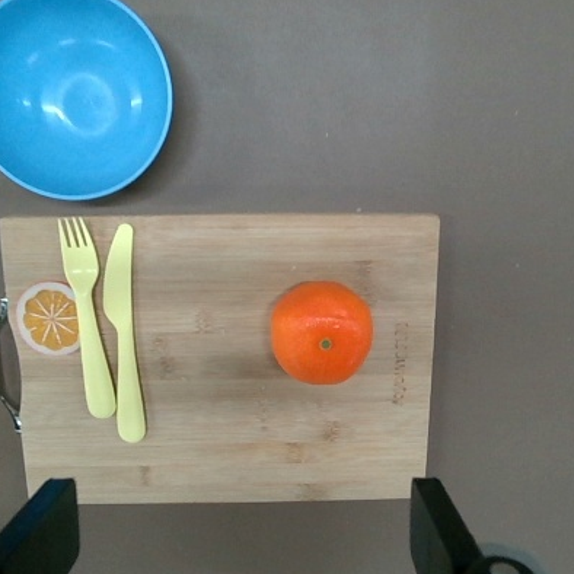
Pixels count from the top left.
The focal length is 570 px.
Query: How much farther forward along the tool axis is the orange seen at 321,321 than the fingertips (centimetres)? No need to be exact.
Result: Roughly 22 cm ahead of the tips.
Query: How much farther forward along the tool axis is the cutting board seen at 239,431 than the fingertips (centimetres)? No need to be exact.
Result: Roughly 29 cm ahead of the tips.
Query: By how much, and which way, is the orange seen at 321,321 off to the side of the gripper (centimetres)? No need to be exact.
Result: 4 cm to the right or so.
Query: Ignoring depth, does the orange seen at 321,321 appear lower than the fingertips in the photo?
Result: No.
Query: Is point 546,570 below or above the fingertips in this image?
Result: In the image, point 546,570 is below the fingertips.
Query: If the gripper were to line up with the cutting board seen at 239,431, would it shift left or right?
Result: It's left for the cutting board seen at 239,431.
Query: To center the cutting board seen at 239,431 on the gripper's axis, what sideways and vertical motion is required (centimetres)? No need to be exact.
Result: Move the gripper 2 cm to the left and 9 cm down.
